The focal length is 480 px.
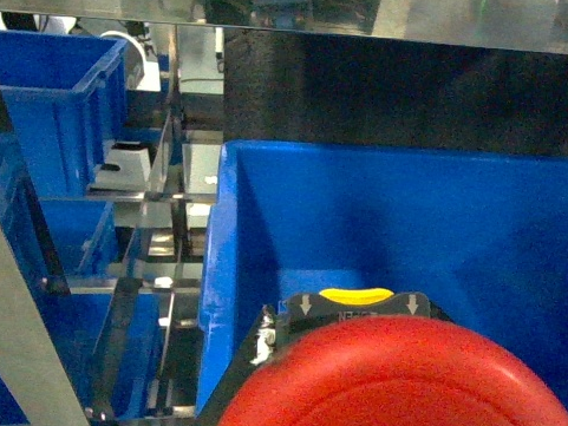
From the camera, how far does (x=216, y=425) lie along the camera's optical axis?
64 millimetres

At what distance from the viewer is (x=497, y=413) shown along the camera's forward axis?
6.2cm

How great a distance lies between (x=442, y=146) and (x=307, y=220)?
167 millimetres

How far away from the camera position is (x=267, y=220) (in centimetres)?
52.8

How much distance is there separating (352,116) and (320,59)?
0.220ft

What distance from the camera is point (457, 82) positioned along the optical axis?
0.47 m

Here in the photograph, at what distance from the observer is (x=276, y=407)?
2.89 inches

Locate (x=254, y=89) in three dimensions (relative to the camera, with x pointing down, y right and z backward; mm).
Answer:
(-120, -28, -465)

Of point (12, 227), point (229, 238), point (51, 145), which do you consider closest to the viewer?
point (12, 227)

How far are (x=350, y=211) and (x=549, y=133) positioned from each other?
23.5 cm

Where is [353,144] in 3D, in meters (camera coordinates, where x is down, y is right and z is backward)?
(-0.073, 0.073, -0.501)

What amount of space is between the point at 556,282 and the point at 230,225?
44.9 cm

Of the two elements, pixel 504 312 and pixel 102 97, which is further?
pixel 102 97

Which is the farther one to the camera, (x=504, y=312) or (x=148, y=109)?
(x=148, y=109)

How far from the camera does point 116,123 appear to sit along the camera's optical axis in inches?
34.25

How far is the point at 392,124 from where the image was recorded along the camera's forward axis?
492 millimetres

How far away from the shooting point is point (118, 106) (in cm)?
87.5

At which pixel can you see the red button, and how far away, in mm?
(396,410), 65 mm
